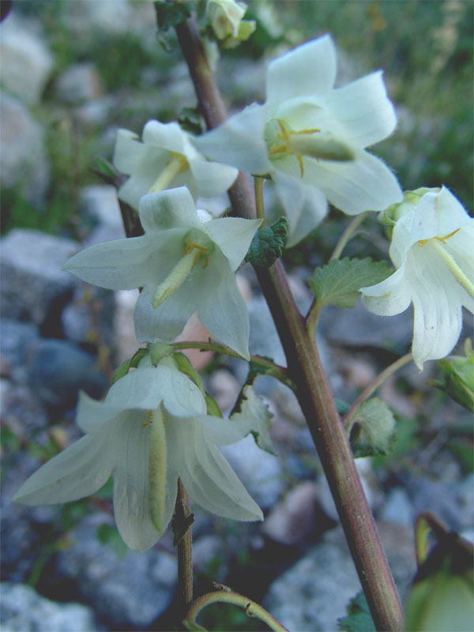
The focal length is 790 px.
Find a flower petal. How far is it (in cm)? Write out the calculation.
Location: (134, 486)
Edge pixels: (129, 413), (142, 551)
Size in pixels = √((142 − 129)² + (551 − 413)²) = 139 px
Real size ≈ 2.7 cm
Depth = focal length × real size ÷ size in pixels = 790 × 2.7 ÷ 139 = 15.3 cm
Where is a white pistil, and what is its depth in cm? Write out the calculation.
Location: (156, 466)
Edge pixels: (156, 529), (159, 404)
Size in pixels = √((159 − 156)² + (529 − 404)²) = 125 px
Real size ≈ 2.2 cm
Depth = focal length × real size ÷ size in pixels = 790 × 2.2 ÷ 125 = 13.9 cm
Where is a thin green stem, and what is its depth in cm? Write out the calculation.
Location: (232, 353)
Edge pixels: (174, 342), (295, 385)
Size in pixels = √((295 − 174)² + (385 − 342)²) = 128 px
Real size ≈ 2.6 cm
Depth = focal length × real size ÷ size in pixels = 790 × 2.6 ÷ 128 = 16.0 cm
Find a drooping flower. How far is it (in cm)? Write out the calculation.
Location: (146, 455)
Edge pixels: (28, 479), (246, 431)
Size in pixels = √((246 − 28)² + (479 − 431)²) = 223 px
Real size ≈ 4.2 cm
Depth = focal length × real size ÷ size in pixels = 790 × 4.2 ÷ 223 = 14.9 cm
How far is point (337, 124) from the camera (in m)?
0.148
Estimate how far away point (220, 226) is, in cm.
14.6
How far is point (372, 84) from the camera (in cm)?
14.1
